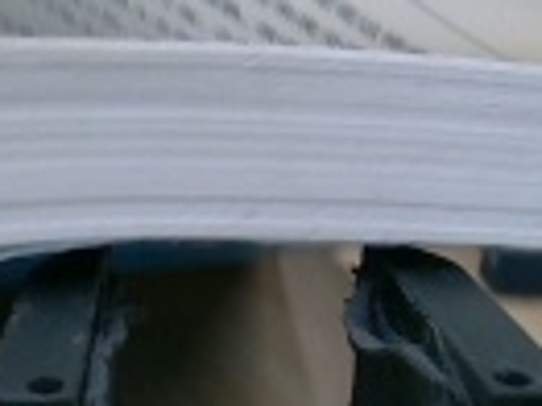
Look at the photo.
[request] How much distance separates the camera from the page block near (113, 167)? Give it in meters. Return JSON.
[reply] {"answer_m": 0.081}
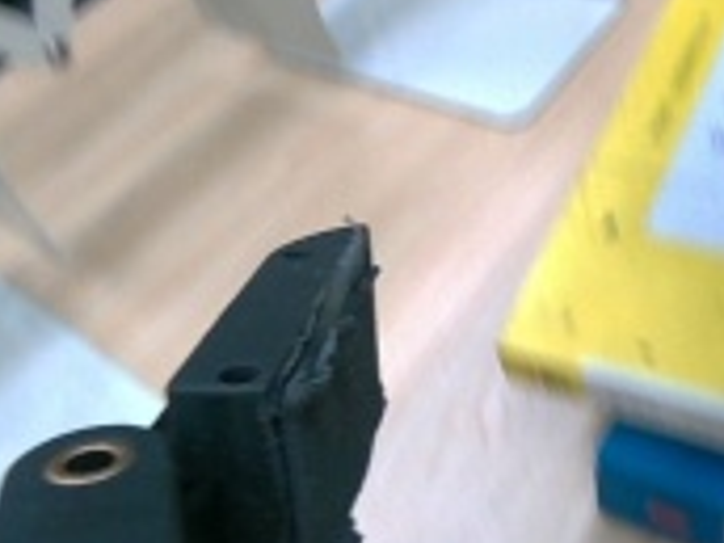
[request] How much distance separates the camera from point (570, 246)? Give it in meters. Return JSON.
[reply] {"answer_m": 0.211}
